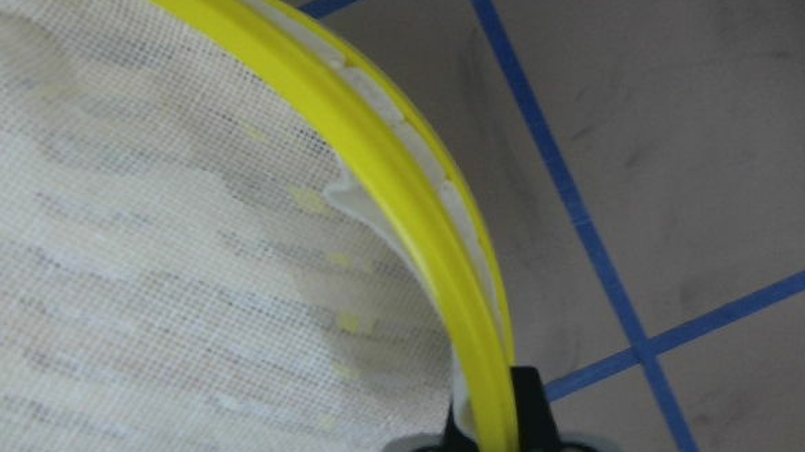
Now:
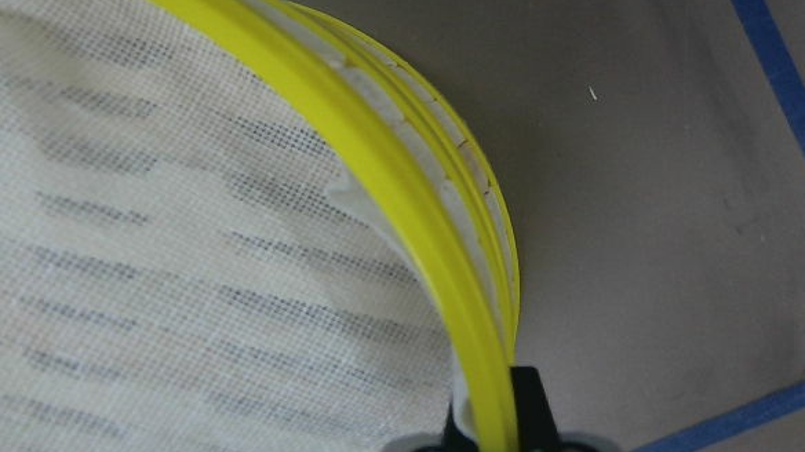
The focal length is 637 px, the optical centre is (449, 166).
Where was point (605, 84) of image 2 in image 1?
hidden
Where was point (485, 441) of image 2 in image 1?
moved
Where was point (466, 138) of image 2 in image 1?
hidden
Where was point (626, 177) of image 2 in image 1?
hidden
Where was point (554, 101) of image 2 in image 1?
hidden
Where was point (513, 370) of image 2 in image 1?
on the gripper
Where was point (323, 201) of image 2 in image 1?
moved
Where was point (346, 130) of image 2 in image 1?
moved
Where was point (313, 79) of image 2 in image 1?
moved
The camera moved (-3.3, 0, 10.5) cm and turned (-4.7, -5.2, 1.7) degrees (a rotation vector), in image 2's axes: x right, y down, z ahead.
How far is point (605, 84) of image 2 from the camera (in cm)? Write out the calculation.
In image 1: hidden, so can't triangulate
Estimated depth: about 23.2 cm
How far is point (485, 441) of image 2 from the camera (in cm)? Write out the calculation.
In image 1: it moved, so can't triangulate
Estimated depth: about 12.4 cm
